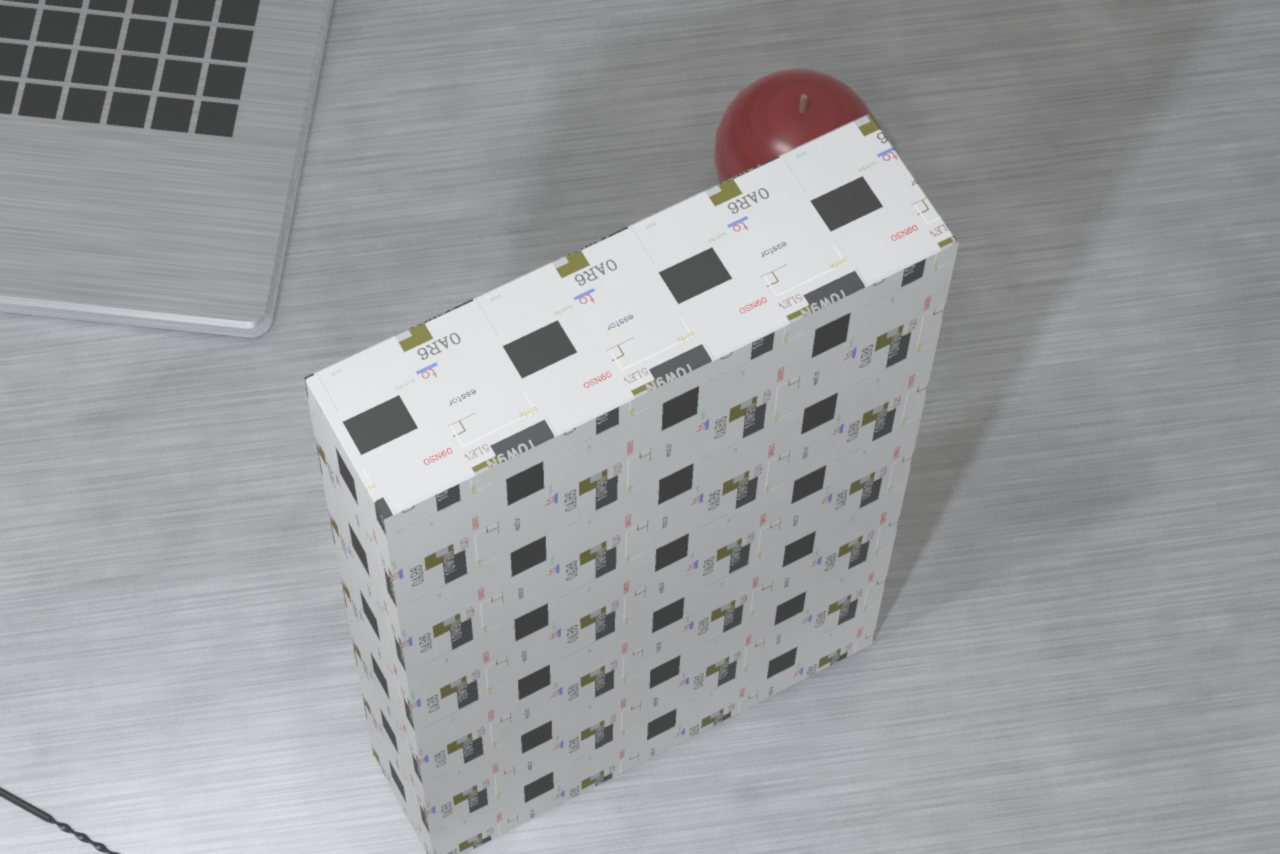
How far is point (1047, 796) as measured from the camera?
116.3 centimetres

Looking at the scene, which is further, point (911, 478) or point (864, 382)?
point (911, 478)

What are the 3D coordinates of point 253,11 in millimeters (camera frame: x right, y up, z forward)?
(-168, 180, 1305)

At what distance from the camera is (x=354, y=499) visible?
900 millimetres

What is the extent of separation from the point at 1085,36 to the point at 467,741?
0.467 meters

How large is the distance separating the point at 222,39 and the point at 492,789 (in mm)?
379

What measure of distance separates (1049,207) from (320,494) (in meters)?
0.333

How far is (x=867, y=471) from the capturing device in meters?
1.029

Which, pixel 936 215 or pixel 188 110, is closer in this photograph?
pixel 936 215

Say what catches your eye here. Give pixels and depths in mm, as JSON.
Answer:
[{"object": "box", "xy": [632, 483], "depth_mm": 934}]

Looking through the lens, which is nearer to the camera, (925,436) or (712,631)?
(712,631)

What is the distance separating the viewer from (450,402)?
2.888ft

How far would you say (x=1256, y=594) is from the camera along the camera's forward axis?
47.34 inches

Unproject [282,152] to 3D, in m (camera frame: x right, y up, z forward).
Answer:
(-0.151, 0.116, 1.275)

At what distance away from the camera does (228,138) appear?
1277 mm

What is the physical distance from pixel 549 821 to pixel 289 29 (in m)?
0.374

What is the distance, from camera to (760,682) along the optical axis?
3.800 feet

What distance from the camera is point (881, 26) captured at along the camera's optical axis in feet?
4.338
